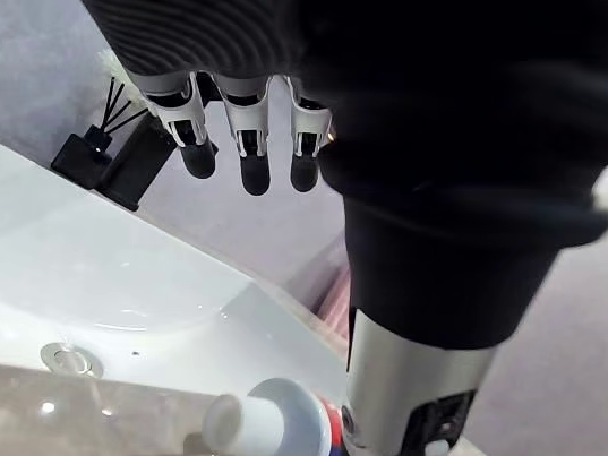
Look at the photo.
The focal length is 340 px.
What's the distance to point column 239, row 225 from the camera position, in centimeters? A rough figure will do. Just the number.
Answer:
67
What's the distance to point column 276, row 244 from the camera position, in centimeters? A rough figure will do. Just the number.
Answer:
74
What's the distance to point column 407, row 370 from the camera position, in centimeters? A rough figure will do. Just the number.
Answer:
7
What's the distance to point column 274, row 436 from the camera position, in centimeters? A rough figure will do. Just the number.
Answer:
12
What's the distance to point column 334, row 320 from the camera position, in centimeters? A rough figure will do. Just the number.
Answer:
85
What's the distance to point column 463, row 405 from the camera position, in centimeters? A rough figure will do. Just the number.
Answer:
8
